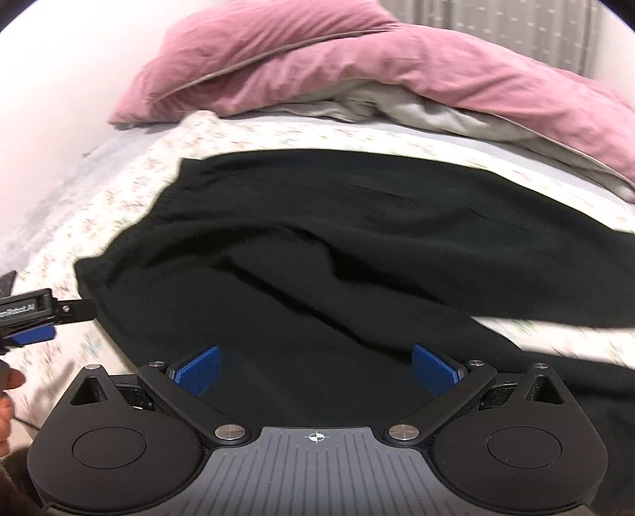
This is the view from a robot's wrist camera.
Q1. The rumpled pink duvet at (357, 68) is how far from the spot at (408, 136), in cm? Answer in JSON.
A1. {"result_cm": 18.6}

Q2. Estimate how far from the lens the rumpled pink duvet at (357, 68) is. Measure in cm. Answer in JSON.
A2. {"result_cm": 50.4}

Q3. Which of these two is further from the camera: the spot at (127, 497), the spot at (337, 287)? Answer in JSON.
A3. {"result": "spot at (337, 287)"}

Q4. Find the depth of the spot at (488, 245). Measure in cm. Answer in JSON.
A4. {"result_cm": 31.2}

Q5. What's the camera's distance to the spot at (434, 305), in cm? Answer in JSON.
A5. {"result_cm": 26.7}

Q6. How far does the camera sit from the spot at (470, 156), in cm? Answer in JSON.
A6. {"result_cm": 47.6}

